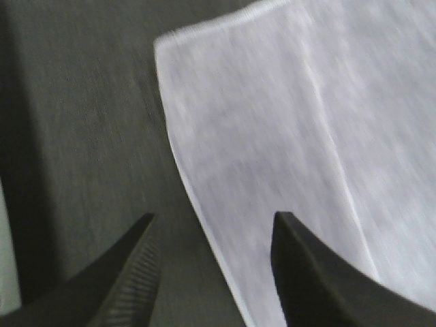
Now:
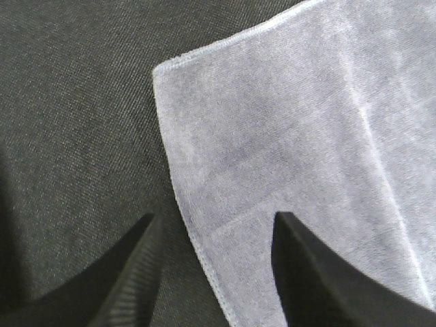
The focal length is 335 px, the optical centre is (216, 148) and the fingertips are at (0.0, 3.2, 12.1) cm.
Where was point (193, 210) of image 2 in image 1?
[185, 160]
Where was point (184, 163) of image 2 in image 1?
[179, 121]
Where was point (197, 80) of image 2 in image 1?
[189, 54]
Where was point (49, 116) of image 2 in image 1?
[72, 81]
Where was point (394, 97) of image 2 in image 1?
[341, 77]
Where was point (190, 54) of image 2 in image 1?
[183, 30]
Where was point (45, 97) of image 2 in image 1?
[69, 65]
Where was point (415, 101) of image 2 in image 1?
[359, 81]
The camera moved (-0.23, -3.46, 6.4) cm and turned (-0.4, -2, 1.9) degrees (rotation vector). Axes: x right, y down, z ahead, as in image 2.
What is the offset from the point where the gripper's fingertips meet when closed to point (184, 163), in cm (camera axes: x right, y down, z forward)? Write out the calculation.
Same point in image 1: (179, 121)
Lens distortion: small
With the camera's turn undone = (179, 121) rotated by (0.4, 2, -1.9) degrees = (190, 120)
Shift in y = 120 - 163 = -43 px
Pixels from centre = 120 - 148 = -28 px
Depth = (focal length * move down - pixels from centre * move ahead) / shift = (335 * (-3.46) - (-28) * 6.4) / (-43) = (-1159.1 - (-179.2)) / (-43) = -979.9 / (-43) = 22.8 cm
Right of the camera = (x - centre x) * depth / focal length = (184 - 216) * 22.8 / 335 = -2.2 cm
Down from the camera = (y - centre y) * depth / focal length = (163 - 148) * 22.8 / 335 = 1.0 cm
From the fingertips = (right, down, depth) - fingertips = (-2.2, 1.0, 22.8) - (0.0, 3.2, 12.1) = (-2.2, -2.2, 10.7) cm
Between the fingers? no
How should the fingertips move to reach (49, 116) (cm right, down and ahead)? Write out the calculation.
Same point in image 1: (72, 81)
Lens distortion: small
With the camera's turn undone = (72, 81) rotated by (0.4, 2, -1.9) degrees = (83, 84)
Shift in x = 83 - 49 = 34 px
Pixels from centre = 83 - 216 = -133 px
Depth = (focal length * move right - pixels from centre * move ahead) / shift = (335 * (-0.23) - (-133) * 6.4) / 34 = (-77.05 - (-851.2)) / 34 = 774.15 / 34 = 22.8 cm
Right of the camera = (x - centre x) * depth / focal length = (49 - 216) * 22.8 / 335 = -11.4 cm
Down from the camera = (y - centre y) * depth / focal length = (116 - 148) * 22.8 / 335 = -2.2 cm
From the fingertips = (right, down, depth) - fingertips = (-11.4, -2.2, 22.8) - (0.0, 3.2, 12.1) = (-11.4, -5.4, 10.7) cm
Between the fingers? no
